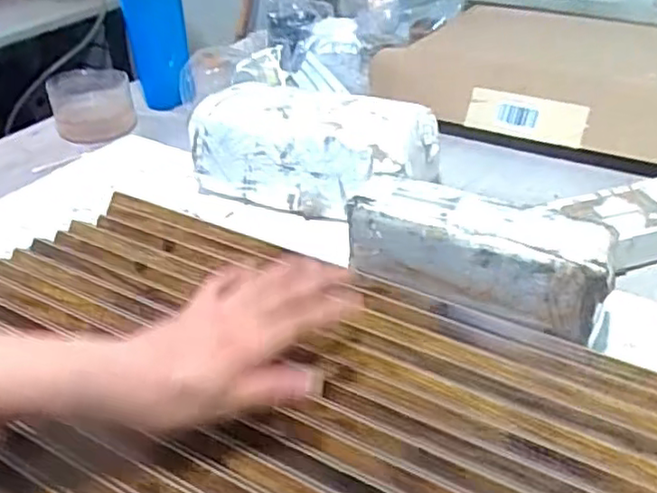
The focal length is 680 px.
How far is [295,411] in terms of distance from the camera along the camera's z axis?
1.488ft

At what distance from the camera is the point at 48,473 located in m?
0.422

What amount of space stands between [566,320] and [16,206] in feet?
2.152

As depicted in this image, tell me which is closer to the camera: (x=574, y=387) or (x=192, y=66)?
(x=574, y=387)

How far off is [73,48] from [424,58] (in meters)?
1.411

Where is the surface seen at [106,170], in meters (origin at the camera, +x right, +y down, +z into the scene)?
(-0.292, -0.100, 0.904)

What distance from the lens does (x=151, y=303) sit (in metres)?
0.564

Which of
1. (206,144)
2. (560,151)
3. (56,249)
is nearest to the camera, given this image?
(56,249)

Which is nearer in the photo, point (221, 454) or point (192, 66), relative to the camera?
point (221, 454)

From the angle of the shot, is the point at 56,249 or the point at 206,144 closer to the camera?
the point at 56,249

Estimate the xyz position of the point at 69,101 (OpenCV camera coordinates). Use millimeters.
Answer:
(-372, -208, 986)

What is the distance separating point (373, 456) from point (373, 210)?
20.8 centimetres

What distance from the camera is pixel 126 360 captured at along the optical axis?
1.291 ft

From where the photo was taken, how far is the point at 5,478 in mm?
420

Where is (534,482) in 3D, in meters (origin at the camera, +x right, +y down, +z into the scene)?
(0.122, 0.139, 0.402)

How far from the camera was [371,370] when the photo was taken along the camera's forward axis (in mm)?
485

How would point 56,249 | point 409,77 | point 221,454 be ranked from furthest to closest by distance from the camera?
point 409,77 > point 56,249 > point 221,454

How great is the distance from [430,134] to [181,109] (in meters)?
0.477

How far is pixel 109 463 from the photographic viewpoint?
16.72 inches

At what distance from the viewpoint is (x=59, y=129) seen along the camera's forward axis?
988mm

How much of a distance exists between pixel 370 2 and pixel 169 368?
1.248 meters

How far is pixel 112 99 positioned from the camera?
102.9 cm

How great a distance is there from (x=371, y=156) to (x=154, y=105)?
533mm
